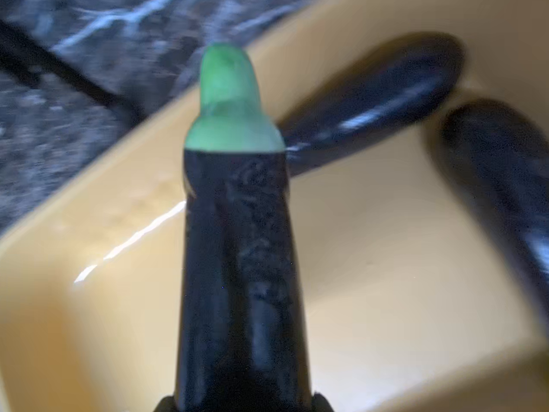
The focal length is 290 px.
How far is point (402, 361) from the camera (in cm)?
19.0
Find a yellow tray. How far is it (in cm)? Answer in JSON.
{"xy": [427, 346], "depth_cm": 18.7}
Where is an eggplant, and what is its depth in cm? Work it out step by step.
Position in the image: (393, 89)
Edges: (354, 65), (389, 135)
Size in pixels = √((389 - 354)² + (135 - 65)²) = 78 px
Real size ≈ 4.4 cm
Distance = focal length × real size / size in pixels = 290 × 4.4 / 78 = 16.4 cm
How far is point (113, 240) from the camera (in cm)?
23.7
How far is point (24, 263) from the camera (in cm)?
20.7
